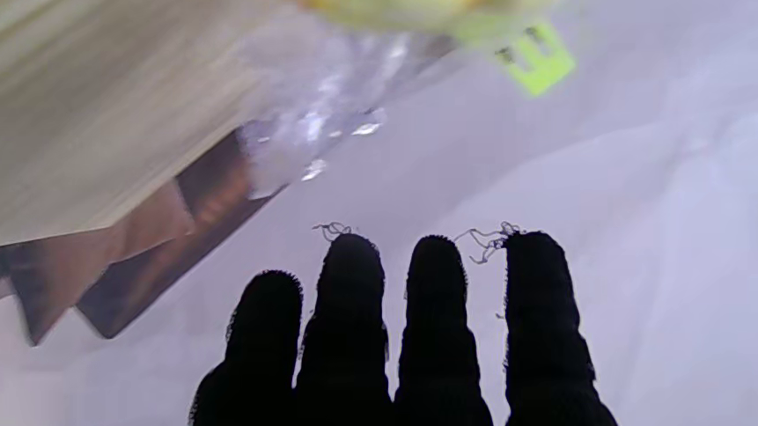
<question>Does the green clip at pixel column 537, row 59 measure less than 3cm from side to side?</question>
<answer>No.</answer>
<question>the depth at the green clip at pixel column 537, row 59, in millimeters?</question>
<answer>363mm.</answer>
